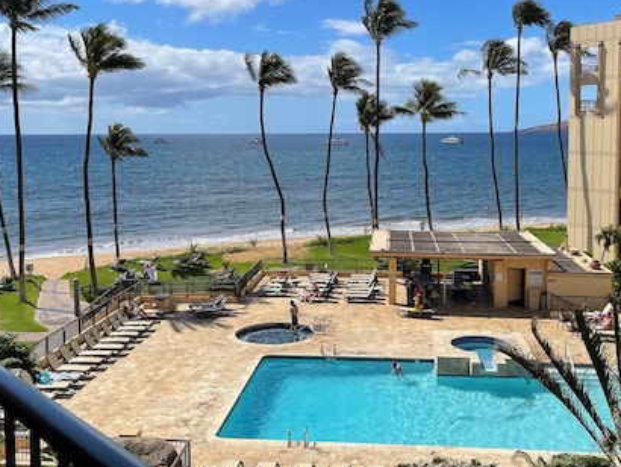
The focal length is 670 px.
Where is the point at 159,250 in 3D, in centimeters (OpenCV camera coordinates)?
(-1224, 136, 5546)

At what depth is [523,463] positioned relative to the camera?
47.3 feet

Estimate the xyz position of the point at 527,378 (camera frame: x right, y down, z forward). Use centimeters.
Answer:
(626, 414, 1954)

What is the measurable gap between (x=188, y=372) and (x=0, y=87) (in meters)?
20.5

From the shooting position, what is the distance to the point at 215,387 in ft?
62.2

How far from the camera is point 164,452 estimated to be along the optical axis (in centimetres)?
1338

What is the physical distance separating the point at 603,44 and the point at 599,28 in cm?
93

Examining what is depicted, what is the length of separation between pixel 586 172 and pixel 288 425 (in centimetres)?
2535

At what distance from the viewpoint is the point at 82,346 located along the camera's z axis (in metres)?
22.1

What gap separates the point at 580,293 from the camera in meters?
26.1

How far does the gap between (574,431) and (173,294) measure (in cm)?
1662

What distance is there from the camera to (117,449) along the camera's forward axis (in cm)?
140

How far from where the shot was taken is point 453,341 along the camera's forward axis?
2277cm

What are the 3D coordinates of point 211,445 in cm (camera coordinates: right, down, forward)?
(-222, 472, 1558)

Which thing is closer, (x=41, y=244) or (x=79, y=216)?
(x=41, y=244)

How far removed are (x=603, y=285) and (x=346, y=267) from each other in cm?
1377

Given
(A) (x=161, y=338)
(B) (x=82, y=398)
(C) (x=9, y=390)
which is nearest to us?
(C) (x=9, y=390)

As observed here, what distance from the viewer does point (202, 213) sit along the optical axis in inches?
3110

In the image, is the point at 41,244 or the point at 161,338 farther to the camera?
the point at 41,244

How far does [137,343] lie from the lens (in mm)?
22817

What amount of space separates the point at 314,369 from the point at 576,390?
12154 mm

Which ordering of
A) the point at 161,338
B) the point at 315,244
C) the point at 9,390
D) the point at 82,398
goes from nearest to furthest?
the point at 9,390 → the point at 82,398 → the point at 161,338 → the point at 315,244
